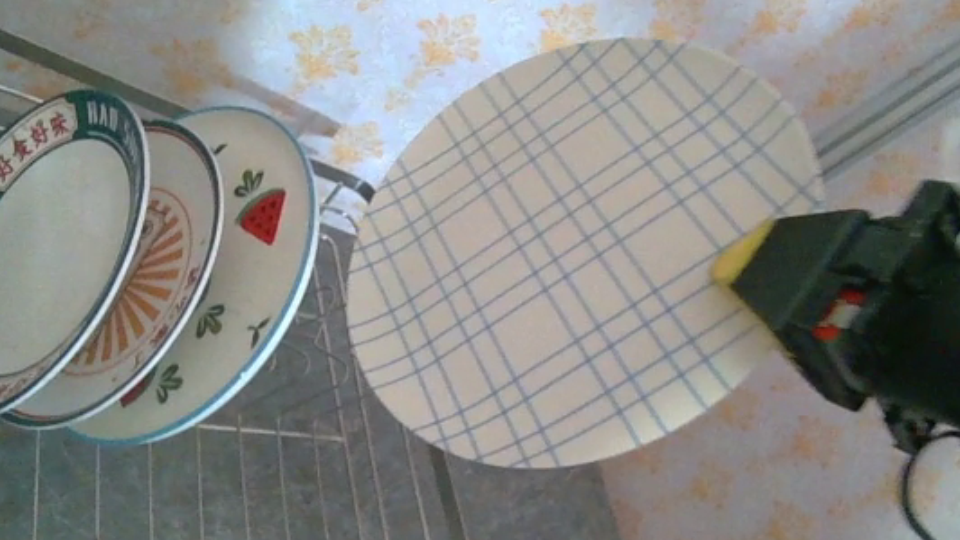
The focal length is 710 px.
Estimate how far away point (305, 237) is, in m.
0.361
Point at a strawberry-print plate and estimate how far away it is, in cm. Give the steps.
Position in the image: (258, 277)
Edge pixels: (159, 440), (272, 120)
Size in the image = sqrt((272 - 159)**2 + (440 - 120)**2) = 339 px
Real size ~ 18.5 cm
Distance = focal length * real size / size in the image = 710 * 18.5 / 339 = 38.7 cm
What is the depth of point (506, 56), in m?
0.572
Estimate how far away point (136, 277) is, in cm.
36.7
